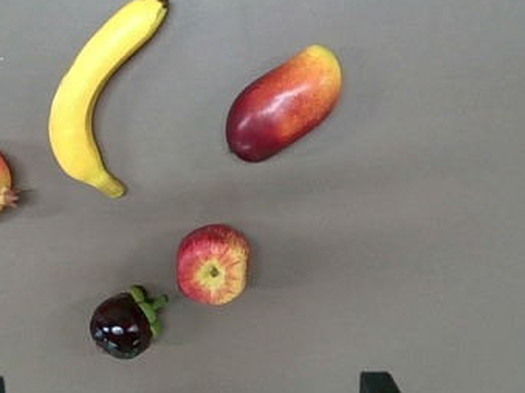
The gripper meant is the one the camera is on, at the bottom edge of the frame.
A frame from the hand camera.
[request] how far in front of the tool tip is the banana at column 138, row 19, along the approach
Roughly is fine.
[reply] I'd say 14in.
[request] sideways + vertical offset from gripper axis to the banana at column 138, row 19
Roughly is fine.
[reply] I'd say 3in left and 6in up.
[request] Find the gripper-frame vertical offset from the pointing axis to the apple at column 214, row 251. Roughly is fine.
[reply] Move 2in down.
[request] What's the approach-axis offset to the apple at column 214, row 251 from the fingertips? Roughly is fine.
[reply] Around 14in to go.
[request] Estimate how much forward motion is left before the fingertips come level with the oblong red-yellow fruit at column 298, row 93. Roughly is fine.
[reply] Something like 14in.
